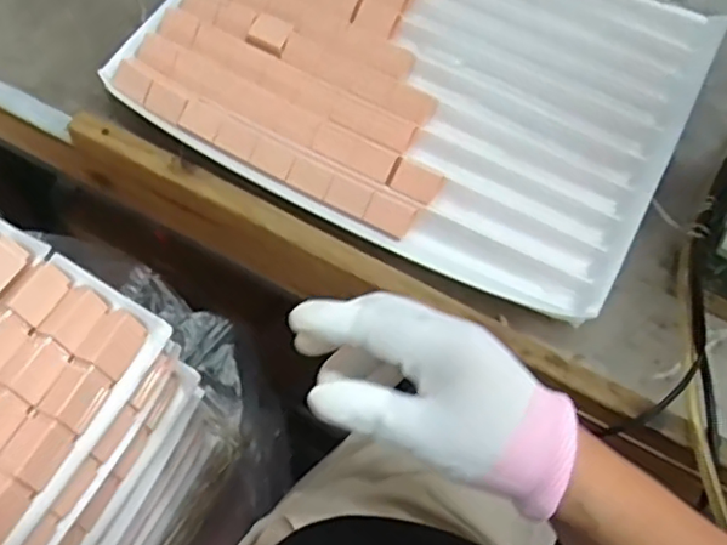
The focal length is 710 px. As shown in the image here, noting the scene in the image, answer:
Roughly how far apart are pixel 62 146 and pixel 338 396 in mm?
348

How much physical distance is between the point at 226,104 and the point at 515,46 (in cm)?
23.3

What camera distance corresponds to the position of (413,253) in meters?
0.493

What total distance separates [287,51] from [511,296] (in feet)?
0.805

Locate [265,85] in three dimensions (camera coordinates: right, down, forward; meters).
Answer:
(-0.075, -0.137, 0.532)

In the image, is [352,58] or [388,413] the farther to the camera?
[352,58]

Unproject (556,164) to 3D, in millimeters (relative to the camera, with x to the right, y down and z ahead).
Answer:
(137, -77, 545)

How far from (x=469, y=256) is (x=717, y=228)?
0.571 feet

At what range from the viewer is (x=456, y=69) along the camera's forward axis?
0.568 metres

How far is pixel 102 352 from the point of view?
0.399 metres

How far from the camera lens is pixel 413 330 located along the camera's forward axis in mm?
332

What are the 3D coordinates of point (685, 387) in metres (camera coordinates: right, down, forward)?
(0.199, 0.074, 0.471)

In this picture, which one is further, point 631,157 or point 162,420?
point 631,157

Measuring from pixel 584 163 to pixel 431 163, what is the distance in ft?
0.376

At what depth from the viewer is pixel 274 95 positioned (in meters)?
0.529

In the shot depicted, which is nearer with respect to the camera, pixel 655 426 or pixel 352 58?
pixel 655 426

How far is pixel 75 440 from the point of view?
0.384m

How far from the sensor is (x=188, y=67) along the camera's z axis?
1.726 ft

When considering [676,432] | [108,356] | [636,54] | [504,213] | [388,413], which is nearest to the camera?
[388,413]

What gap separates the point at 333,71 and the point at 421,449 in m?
0.326

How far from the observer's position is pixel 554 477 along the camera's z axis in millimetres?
316

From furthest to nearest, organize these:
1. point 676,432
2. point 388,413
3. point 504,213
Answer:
point 504,213
point 676,432
point 388,413

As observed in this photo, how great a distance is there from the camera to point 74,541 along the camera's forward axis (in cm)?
41.4
